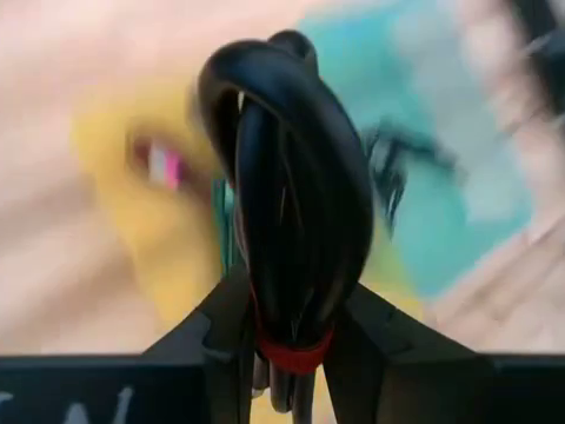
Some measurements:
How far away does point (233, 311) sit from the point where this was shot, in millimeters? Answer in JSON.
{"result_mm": 73}

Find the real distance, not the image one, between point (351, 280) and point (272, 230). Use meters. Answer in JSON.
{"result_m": 0.016}

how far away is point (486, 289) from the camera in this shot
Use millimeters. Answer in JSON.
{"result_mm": 460}

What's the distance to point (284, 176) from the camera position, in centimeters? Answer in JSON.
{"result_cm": 6.3}

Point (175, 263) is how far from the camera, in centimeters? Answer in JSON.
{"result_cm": 30.1}

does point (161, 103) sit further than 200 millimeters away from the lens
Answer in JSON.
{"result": true}

